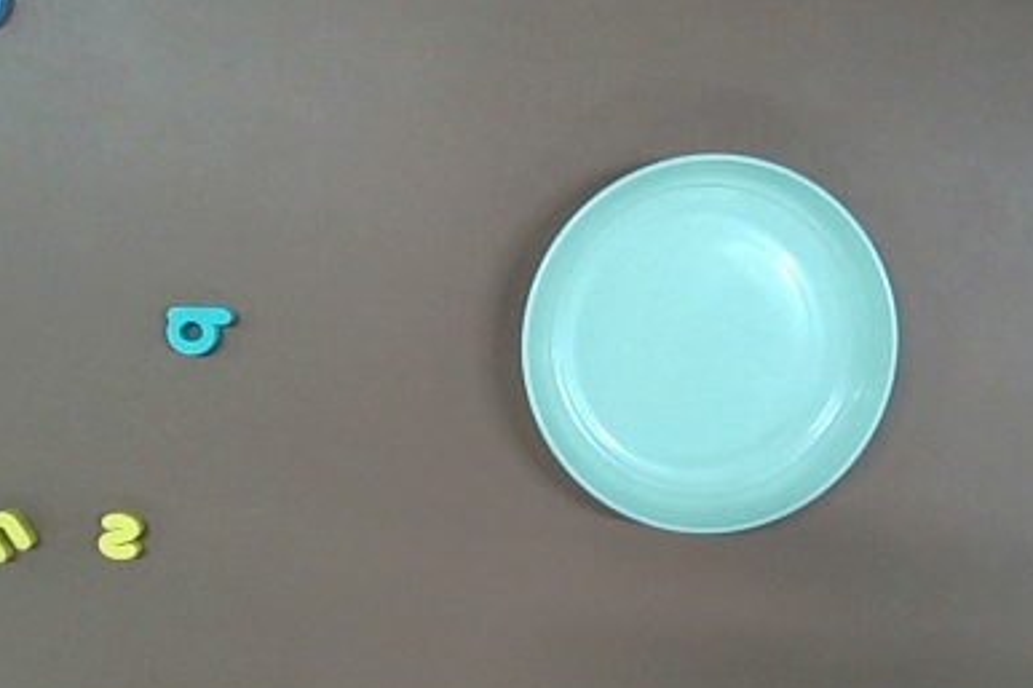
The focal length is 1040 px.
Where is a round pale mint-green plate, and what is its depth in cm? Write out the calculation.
Location: (710, 319)
Endpoints: (710, 153), (710, 531)
Span in pixels = 531 - 153 = 378 px
True span ~ 19.9 cm
Distance from the camera = focal length * true span / span in pixels = 1040 * 19.9 / 378 = 54.8 cm
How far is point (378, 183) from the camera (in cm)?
53.8
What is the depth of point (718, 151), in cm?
55.0
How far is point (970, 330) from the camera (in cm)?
57.5
